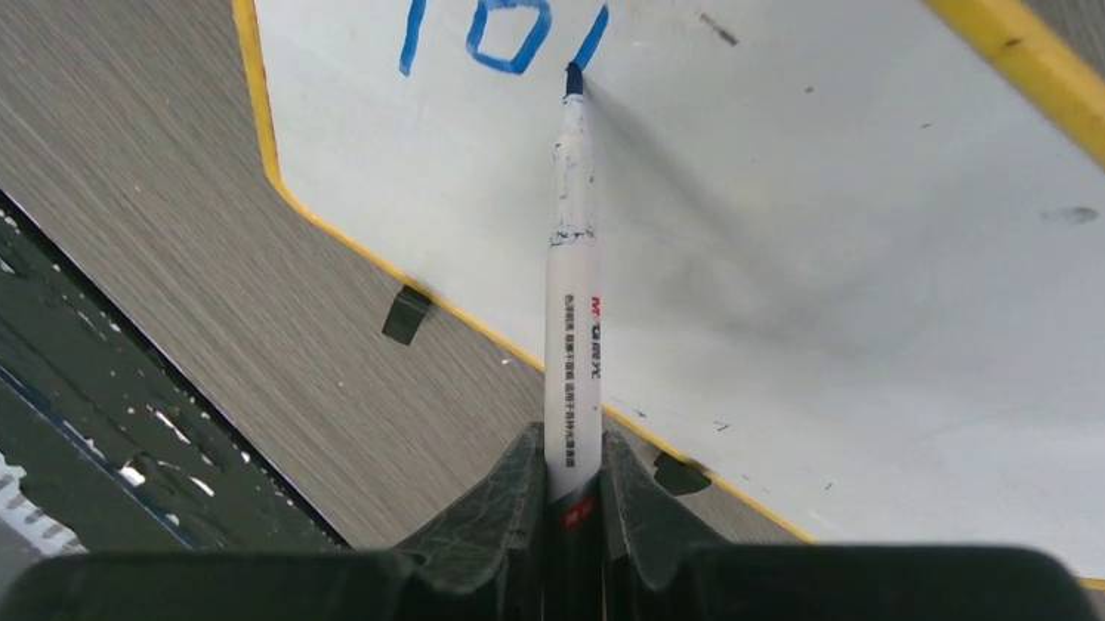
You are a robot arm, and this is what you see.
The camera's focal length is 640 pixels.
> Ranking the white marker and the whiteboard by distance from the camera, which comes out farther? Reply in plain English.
The more distant is the whiteboard.
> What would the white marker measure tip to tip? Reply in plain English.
Around 7.9 cm long.
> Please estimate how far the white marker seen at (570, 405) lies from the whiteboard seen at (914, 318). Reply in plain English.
Around 7.8 cm, point to point.
